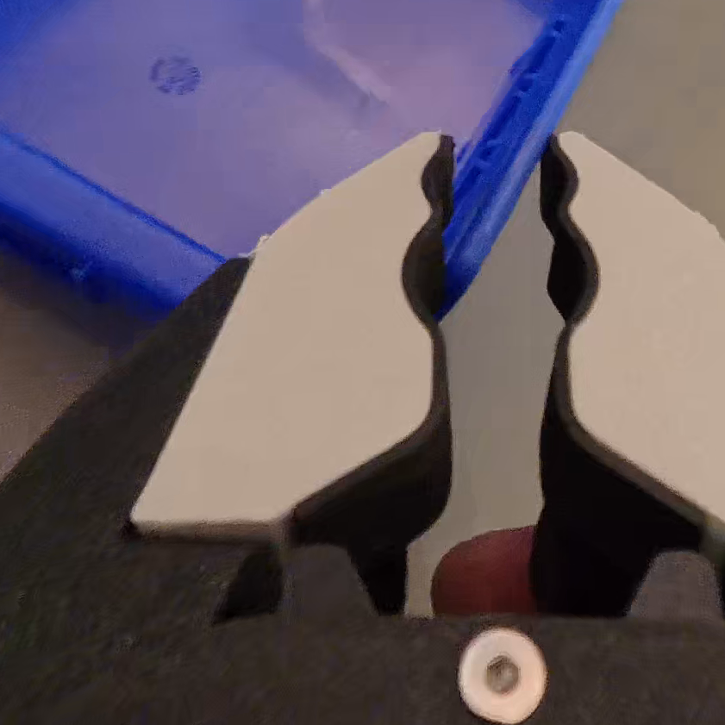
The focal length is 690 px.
Comparing the surface at <553, 341> and the surface at <633, 458>, the smaller distance from the camera belongs to the surface at <633, 458>.
When the surface at <678, 77> and the surface at <27, 306> are compared by camera distance, the farther is the surface at <678, 77>.
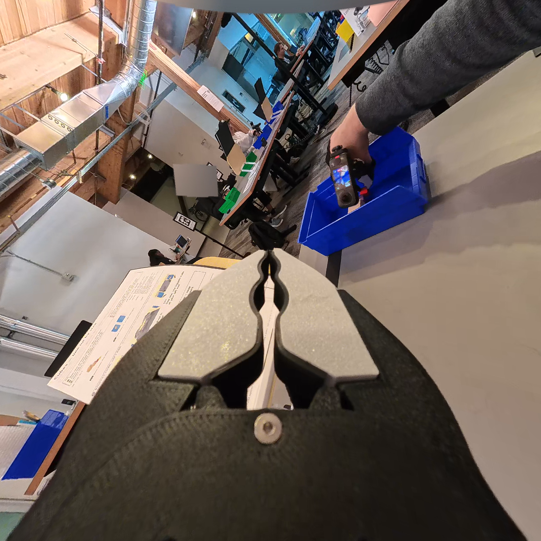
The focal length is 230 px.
Comparing the surface at <506, 292> and the surface at <60, 202>, the smaller distance from the camera belongs to the surface at <506, 292>.
When the surface at <251, 165> and the surface at <28, 179> are compared by camera distance, the farther is the surface at <28, 179>.
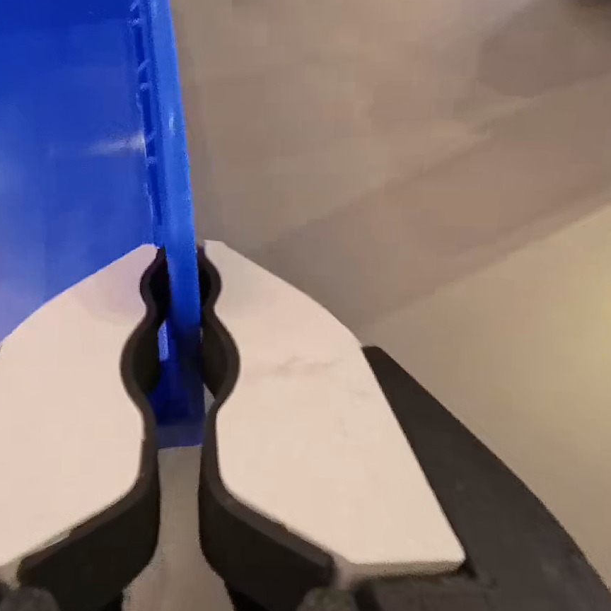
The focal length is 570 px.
Comparing the surface at <170, 214> and the surface at <140, 563>, the smaller distance from the camera belongs to the surface at <140, 563>.
When the surface at <274, 4> and the surface at <167, 218> are compared by camera distance, the farther is the surface at <274, 4>.
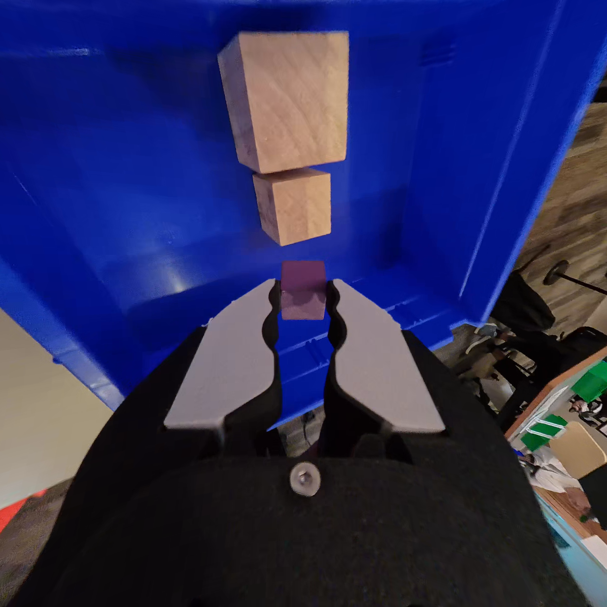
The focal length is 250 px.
Comparing the surface at <45, 391> and the surface at <521, 122>, the smaller distance from the camera belongs to the surface at <521, 122>.
When the surface at <554, 53> and the surface at <355, 90> are compared by camera distance, the farther is the surface at <355, 90>.
